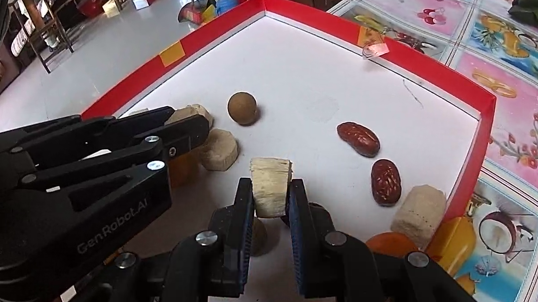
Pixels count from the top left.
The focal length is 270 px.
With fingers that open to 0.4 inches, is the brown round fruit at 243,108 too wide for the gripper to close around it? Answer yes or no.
Yes.
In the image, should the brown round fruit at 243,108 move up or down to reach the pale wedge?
down
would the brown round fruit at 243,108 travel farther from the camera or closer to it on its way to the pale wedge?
closer
